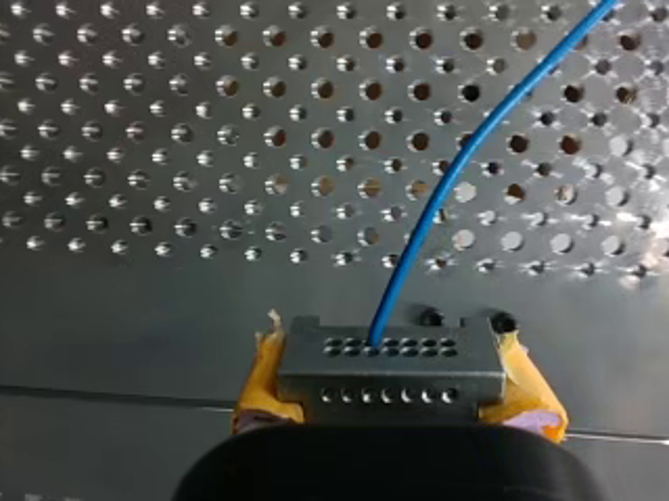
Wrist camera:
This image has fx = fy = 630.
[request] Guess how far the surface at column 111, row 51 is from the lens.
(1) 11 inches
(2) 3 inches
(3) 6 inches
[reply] (1)
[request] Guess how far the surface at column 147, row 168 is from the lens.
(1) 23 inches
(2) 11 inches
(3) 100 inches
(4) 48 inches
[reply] (2)
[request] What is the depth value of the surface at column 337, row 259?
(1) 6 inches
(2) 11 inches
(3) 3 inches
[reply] (2)
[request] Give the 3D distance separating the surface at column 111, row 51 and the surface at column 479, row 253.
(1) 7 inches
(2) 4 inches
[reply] (1)
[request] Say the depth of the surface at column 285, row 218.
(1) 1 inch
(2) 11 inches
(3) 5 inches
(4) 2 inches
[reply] (2)
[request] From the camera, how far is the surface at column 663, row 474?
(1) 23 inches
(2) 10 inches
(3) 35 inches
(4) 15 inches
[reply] (2)
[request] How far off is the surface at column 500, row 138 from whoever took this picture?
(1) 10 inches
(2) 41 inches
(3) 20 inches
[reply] (1)
